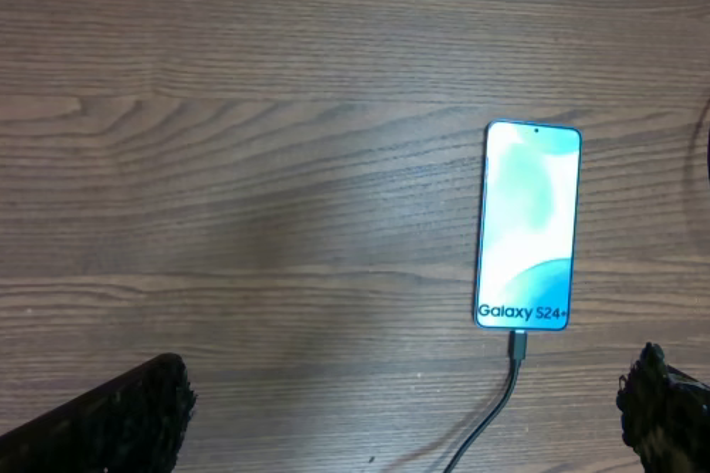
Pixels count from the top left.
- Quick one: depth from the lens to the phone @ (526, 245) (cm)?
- 35.2 centimeters
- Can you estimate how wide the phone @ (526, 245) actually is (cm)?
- 7.4 centimeters
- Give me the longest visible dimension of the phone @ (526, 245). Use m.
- 0.156 meters
